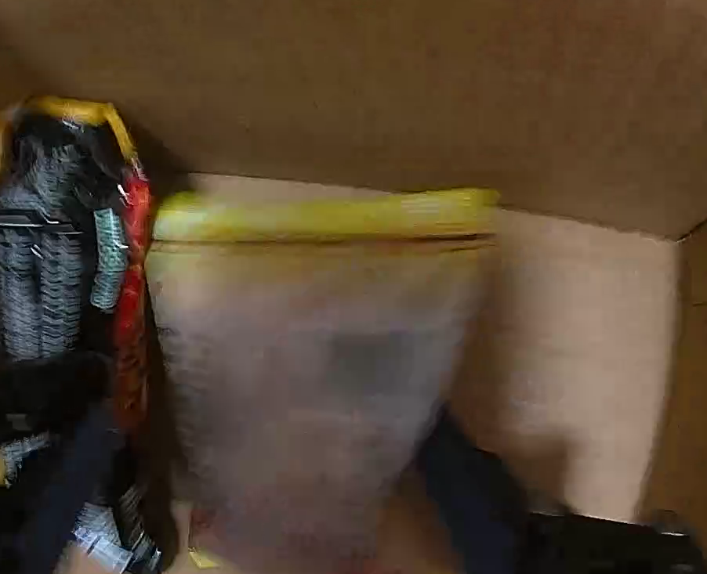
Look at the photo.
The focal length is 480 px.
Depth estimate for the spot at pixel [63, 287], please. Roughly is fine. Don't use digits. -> Four inches.
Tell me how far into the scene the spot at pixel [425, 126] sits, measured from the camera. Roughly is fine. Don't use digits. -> Four inches.
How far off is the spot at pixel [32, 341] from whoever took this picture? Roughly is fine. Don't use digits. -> Four inches.
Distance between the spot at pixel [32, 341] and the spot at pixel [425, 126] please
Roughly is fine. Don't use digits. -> Five inches.
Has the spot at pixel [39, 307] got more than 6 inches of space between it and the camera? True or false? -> False.
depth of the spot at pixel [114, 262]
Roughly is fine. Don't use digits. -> Five inches.
